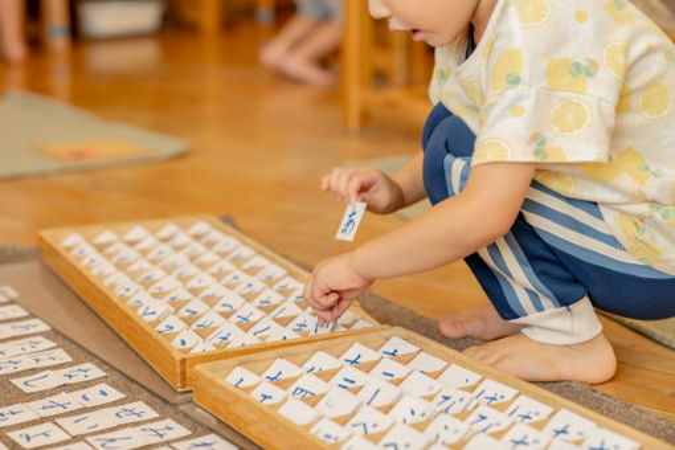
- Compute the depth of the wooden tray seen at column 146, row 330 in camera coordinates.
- 139.4 cm.
